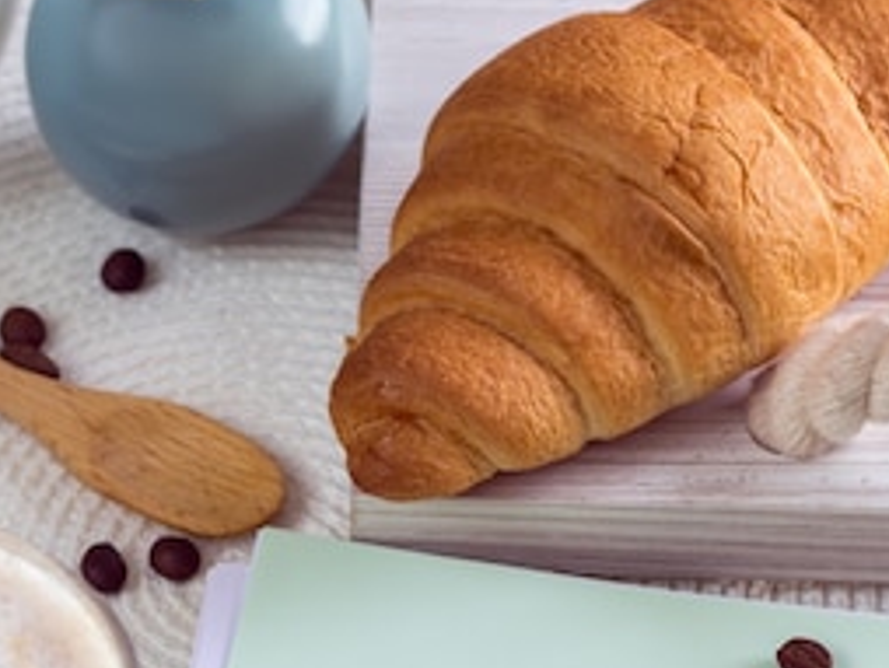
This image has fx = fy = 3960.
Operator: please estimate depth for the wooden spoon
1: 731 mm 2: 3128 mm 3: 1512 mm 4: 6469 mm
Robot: 1
